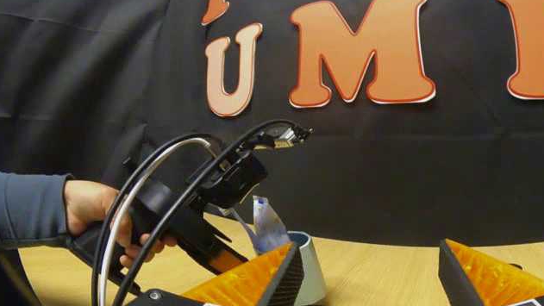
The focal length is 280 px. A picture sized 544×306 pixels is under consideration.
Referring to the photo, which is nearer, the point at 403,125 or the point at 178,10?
the point at 403,125

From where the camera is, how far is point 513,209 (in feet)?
1.272

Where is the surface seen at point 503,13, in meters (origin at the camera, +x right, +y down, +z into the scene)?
(0.430, -0.317, 0.334)

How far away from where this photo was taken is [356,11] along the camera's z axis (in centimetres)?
54.1

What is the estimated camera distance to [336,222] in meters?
0.661

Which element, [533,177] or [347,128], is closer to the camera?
[533,177]

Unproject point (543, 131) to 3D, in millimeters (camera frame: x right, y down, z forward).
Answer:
(487, -33, 326)

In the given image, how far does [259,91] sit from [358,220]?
0.464 metres

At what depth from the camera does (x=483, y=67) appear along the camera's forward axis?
0.386 m

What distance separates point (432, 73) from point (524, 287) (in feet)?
1.666

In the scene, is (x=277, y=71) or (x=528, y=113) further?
(x=277, y=71)

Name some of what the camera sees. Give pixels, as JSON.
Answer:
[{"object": "dark sleeve", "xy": [14, 206]}, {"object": "cup", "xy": [309, 258]}]

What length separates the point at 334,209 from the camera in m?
0.658

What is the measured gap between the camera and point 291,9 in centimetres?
66.5

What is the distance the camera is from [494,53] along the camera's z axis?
366mm

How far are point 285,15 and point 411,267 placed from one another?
2.486 ft

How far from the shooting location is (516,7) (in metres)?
0.312

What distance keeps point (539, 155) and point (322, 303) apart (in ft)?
1.628
